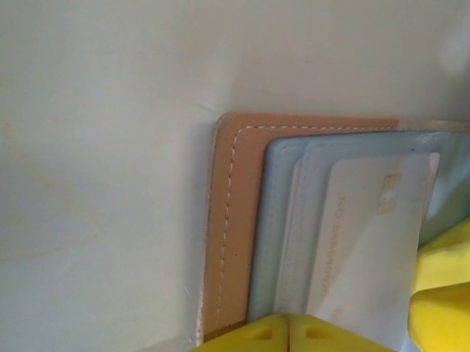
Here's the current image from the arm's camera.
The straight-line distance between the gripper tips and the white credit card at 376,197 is 1.7 in.
